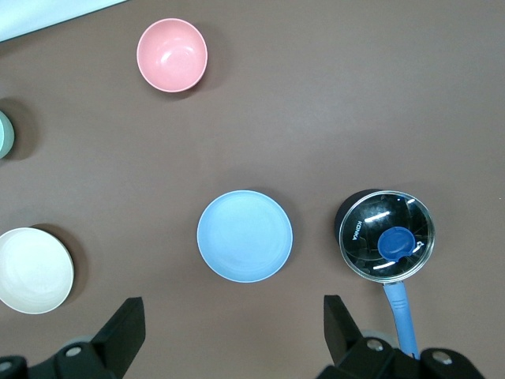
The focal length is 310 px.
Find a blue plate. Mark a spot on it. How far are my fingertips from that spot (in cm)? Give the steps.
Where the fingertips would meet: at (234, 301), depth ≈ 16.4 cm
Blue plate: at (245, 235), depth ≈ 63.3 cm
Ahead = object depth - fingertip depth = 63.3 - 16.4 = 46.9 cm
Right of the fingertips ≈ -0.9 cm
Down from the fingertips ≈ 3.3 cm
Distance = √(ahead² + right² + down²) = √(46.9² + (-0.9)² + 3.3²) = 47.0 cm
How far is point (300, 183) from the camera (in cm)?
63.3
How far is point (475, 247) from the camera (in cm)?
61.2
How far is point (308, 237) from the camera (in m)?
0.642
